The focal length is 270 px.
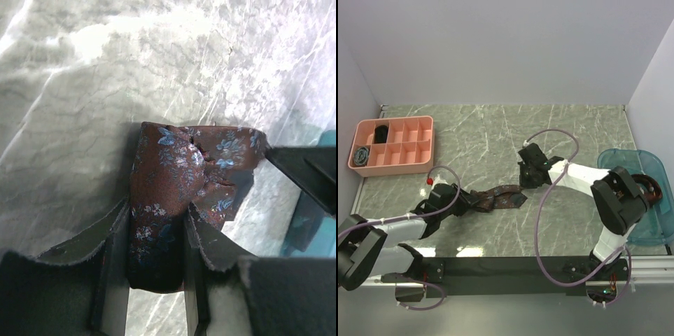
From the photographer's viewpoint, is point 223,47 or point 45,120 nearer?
point 45,120

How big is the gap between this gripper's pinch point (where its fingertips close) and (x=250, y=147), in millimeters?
89

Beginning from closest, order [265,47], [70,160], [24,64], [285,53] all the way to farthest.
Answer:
[24,64]
[70,160]
[265,47]
[285,53]

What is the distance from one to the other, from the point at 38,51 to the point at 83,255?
0.08 meters

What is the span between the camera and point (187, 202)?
0.13 metres

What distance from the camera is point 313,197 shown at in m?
0.25

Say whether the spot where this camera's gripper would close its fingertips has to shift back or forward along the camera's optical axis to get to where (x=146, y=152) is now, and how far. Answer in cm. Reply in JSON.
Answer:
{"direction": "back", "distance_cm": 2.1}

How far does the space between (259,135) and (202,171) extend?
95 millimetres

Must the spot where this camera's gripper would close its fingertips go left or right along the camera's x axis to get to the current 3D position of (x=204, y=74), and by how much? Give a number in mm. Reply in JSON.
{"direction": "right", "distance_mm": 29}

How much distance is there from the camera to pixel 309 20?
0.32 meters

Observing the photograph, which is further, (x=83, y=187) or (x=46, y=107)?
(x=83, y=187)

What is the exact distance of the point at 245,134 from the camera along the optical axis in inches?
7.62

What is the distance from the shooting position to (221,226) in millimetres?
178

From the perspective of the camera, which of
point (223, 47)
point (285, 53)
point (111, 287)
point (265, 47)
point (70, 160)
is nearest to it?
point (111, 287)

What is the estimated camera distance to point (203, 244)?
8.4 centimetres

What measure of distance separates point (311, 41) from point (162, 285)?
0.36 meters

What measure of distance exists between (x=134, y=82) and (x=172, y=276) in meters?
0.10

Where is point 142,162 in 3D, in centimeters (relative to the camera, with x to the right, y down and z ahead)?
(-1.2, -0.3, 12.8)

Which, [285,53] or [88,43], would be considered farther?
[285,53]

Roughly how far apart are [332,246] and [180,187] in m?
0.49

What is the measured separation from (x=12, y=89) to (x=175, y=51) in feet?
0.31

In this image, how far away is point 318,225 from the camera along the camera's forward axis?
20.05 inches

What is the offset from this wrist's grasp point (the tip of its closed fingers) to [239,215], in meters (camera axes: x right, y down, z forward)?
(0.087, 0.036, 0.166)

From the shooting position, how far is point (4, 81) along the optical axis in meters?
0.10

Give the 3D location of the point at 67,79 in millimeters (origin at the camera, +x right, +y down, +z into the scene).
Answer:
(-43, -37, 116)

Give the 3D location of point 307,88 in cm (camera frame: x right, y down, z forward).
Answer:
(19.8, -11.3, 38.5)

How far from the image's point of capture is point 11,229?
0.12 metres
